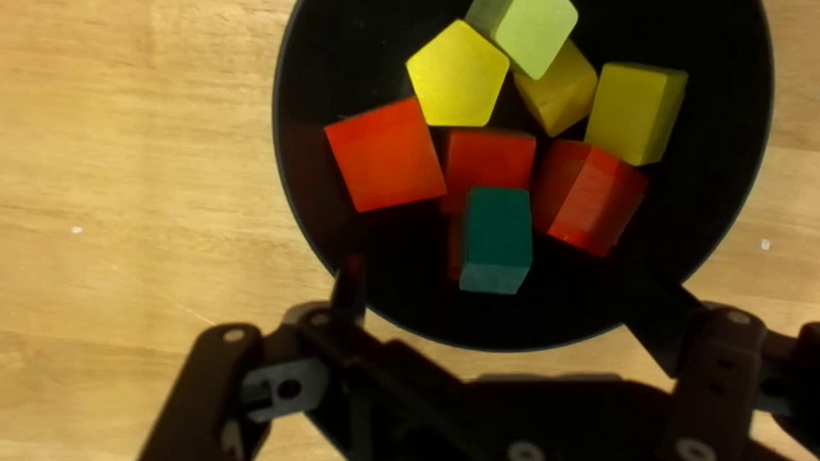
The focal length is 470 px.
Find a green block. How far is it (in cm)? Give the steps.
Position in the image: (496, 230)
Opposite edges: (493, 293), (502, 188)
Size in pixels = sqrt((502 - 493)**2 + (293 - 188)**2) = 105 px
Real size ~ 4.2 cm
Distance from the camera = focal length * real size / size in pixels = 470 * 4.2 / 105 = 18.8 cm
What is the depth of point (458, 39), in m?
0.175
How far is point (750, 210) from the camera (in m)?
0.234
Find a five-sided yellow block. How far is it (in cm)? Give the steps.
Position in the image: (458, 77)
Opposite edges: (424, 119), (488, 41)
Size in pixels = sqrt((488 - 424)**2 + (119 - 41)**2) = 101 px
Real size ~ 3.7 cm
Distance from the camera = focal length * real size / size in pixels = 470 * 3.7 / 101 = 17.2 cm
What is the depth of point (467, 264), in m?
0.174
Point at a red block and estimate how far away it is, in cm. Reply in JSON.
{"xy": [491, 159], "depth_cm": 19.7}
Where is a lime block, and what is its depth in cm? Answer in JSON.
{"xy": [537, 31], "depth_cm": 17.4}
